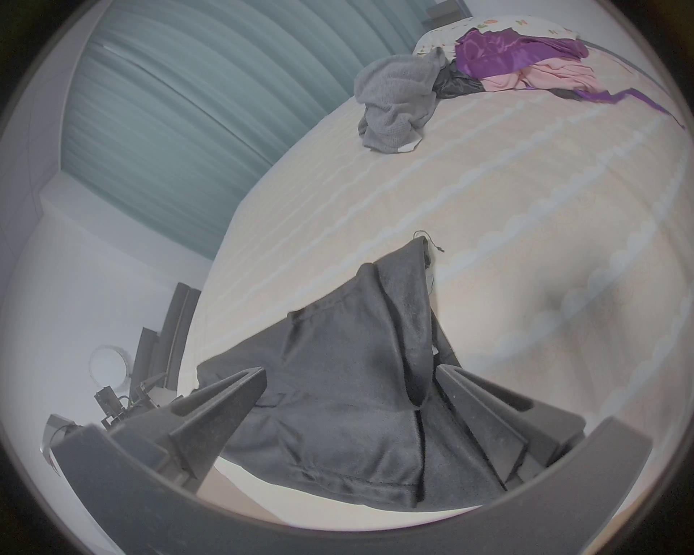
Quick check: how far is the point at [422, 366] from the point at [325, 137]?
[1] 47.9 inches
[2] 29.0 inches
[2] 29.0 inches

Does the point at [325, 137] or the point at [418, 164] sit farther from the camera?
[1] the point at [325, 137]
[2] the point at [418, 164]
[1] the point at [325, 137]

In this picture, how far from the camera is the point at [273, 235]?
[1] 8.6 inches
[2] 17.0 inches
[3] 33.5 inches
[2] 17.0 inches

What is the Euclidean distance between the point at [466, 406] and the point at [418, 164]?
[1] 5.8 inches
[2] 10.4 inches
[2] 10.4 inches

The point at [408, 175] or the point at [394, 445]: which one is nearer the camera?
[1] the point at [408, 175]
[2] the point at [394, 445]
[2] the point at [394, 445]

